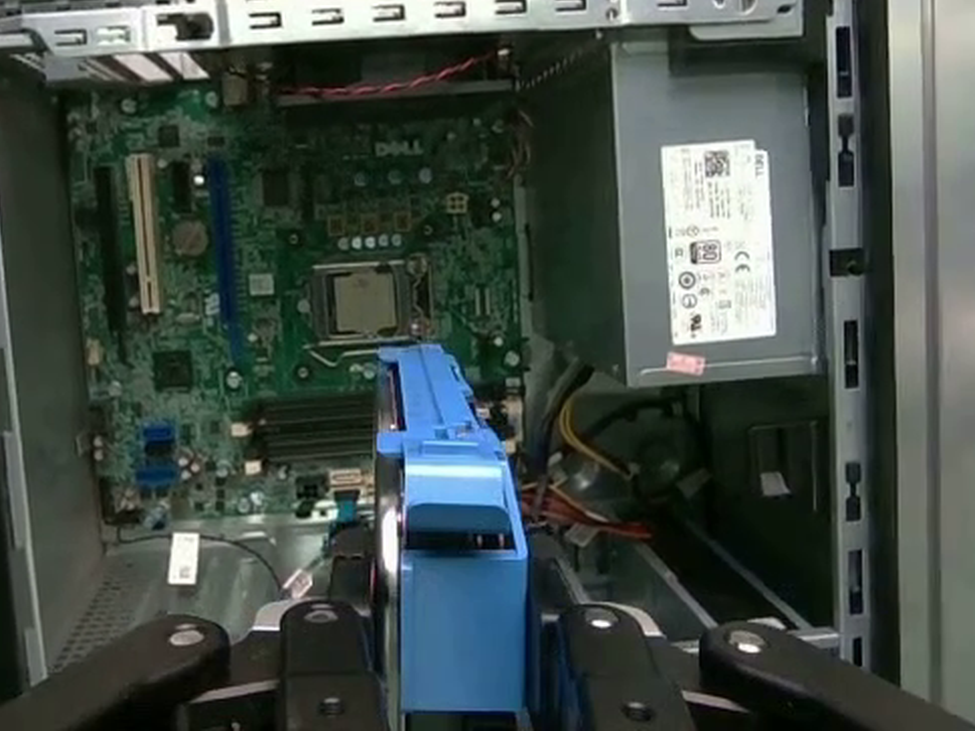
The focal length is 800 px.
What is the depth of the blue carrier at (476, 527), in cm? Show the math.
Real size ≈ 2.1 cm
Endpoints: (400, 534), (523, 523)
Apparent size = √((523 - 400)² + (534 - 523)²) = 123 px
Distance = focal length × real size / apparent size = 800 × 2.1 / 123 = 13.7 cm
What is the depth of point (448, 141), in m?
0.44
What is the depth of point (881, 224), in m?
0.30
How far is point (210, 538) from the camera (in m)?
0.44
